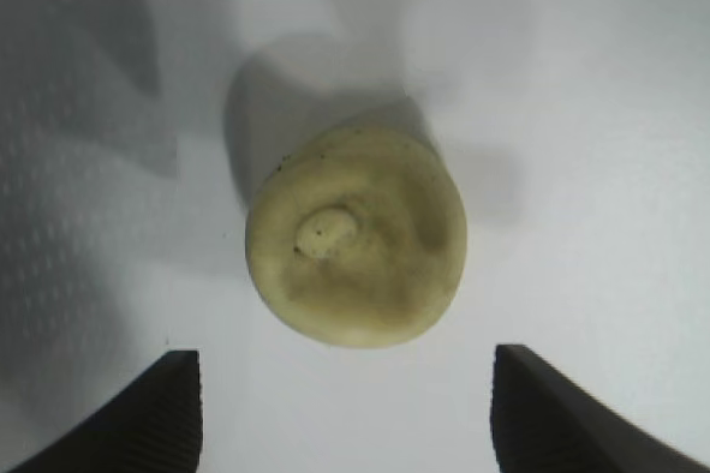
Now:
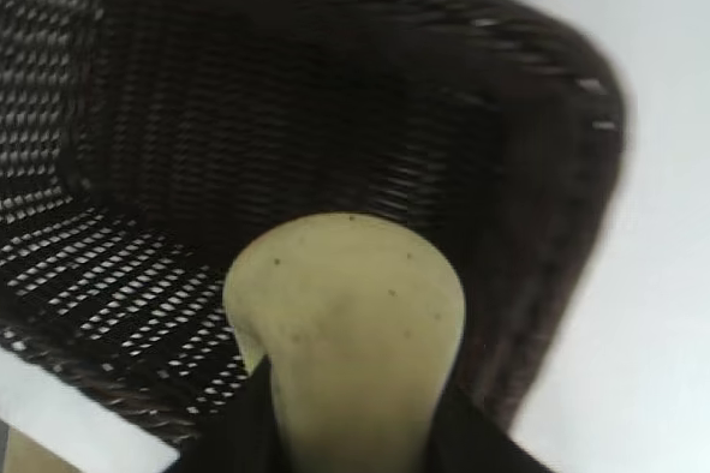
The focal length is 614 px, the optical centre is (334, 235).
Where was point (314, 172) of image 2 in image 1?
out of view
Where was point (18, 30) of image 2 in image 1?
out of view
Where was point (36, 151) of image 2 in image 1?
out of view
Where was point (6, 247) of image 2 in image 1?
out of view
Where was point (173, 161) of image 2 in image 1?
out of view
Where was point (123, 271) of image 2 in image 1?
out of view
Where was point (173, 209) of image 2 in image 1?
out of view
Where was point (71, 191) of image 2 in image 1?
out of view
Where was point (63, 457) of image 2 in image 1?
out of view
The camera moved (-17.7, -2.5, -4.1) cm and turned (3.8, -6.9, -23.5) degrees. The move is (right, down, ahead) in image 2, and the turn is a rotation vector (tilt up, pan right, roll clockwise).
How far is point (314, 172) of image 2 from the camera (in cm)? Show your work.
Same point in image 1: out of view, so can't triangulate
Depth ≈ 28.9 cm
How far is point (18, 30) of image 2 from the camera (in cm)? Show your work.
Same point in image 1: out of view, so can't triangulate
Depth ≈ 29.4 cm
